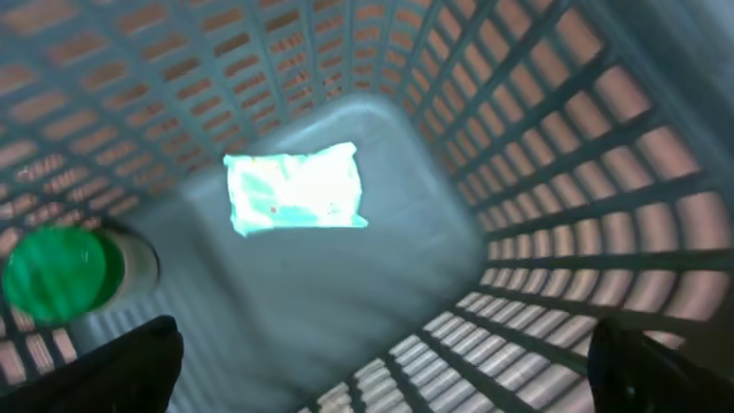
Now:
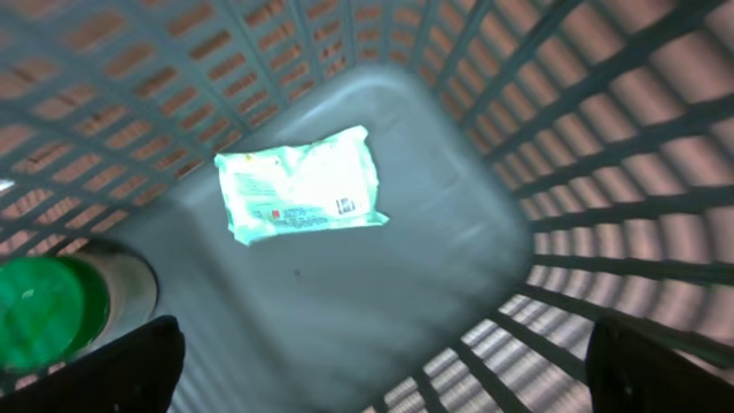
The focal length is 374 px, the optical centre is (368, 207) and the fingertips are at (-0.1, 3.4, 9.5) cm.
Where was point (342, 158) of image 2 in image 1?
[332, 168]
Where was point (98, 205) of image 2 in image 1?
[118, 190]
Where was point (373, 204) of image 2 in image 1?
[356, 209]
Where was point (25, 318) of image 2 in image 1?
[50, 277]
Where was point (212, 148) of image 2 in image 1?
[222, 150]
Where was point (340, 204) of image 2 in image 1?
[329, 207]
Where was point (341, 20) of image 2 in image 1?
[343, 55]
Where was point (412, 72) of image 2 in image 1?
[396, 103]
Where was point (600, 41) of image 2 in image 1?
[532, 91]
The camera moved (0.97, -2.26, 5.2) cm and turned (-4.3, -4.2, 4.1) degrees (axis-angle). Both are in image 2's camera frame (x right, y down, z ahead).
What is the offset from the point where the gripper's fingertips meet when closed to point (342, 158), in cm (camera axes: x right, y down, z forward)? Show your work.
In image 1: (332, 168)
Lens distortion: small
Corrected for the turn = (332, 168) rotated by (4.3, 4.2, -4.1) degrees = (356, 141)
Disparity in y = 141 − 158 = -17 px
Pixels from centre = 141 − 207 = -66 px
Depth = (focal length × move down − pixels from centre × move ahead) ÷ disparity = (374 × (-2.26) − (-66) × 5.2) ÷ (-17) = (-845.24 − (-343.2)) ÷ (-17) = -502.04 ÷ (-17) = 29.5 cm
Right of the camera = (x − centre x) × depth ÷ focal length = (342 − 368) × 29.5 ÷ 374 = -2.1 cm
Down from the camera = (y − centre y) × depth ÷ focal length = (158 − 207) × 29.5 ÷ 374 = -3.9 cm
From the fingertips = (right, down, depth) − fingertips = (-2.1, -3.9, 29.5) − (-0.1, 3.4, 9.5) = (-2.0, -7.3, 20.0) cm
Between the fingers? no
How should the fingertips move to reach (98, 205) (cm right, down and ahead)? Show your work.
In image 1: (118, 190)
Lens distortion: small
Corrected for the turn = (118, 190) rotated by (4.3, 4.2, -4.1) degrees = (153, 179)
Disparity in x = 153 − 98 = 55 px
Pixels from centre = 153 − 368 = -215 px
Depth = (focal length × move right − pixels from centre × move ahead) ÷ disparity = (374 × 0.97 − (-215) × 5.2) ÷ 55 = (362.78 − (-1118)) ÷ 55 = 1480.78 ÷ 55 = 26.9 cm
Right of the camera ≈ -19.7 cm
Down from the camera ≈ -0.1 cm
From the fingertips = (right, down, depth) − fingertips = (-19.7, -0.1, 26.9) − (-0.1, 3.4, 9.5) = (-19.6, -3.5, 17.4) cm
Between the fingers? no
